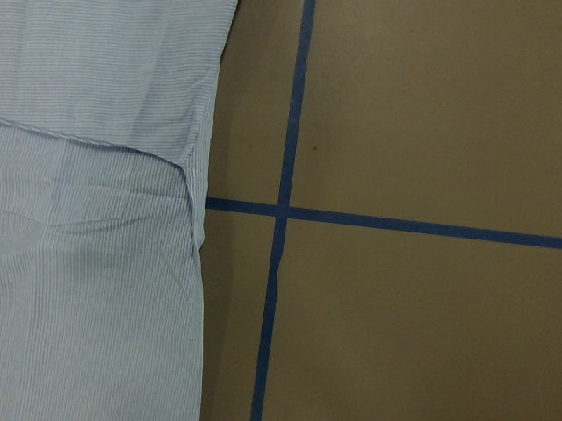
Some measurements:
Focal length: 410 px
### In this picture, how far from the camera is the spot at pixel x=116, y=262, in centimeters? Digits only.
33.6

### what is distance of the spot at pixel x=110, y=160 to the camera
Measure in centimeters. Digits only.
33.7

### The spot at pixel x=428, y=334 is how far from the camera, in centimeters? Digits only.
35.2

